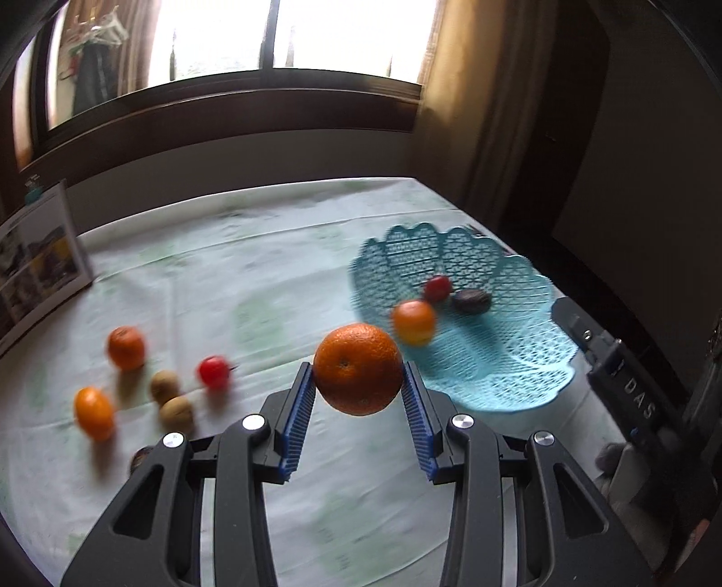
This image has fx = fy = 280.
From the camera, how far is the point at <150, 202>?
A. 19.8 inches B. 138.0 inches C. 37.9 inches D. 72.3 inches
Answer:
A
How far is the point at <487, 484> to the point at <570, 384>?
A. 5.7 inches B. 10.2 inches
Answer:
B
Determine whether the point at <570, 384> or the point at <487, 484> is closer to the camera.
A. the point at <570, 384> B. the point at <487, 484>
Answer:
B
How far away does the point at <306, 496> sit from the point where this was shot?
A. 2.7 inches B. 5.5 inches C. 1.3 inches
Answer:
B
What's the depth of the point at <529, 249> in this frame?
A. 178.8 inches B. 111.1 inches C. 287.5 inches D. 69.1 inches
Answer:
D
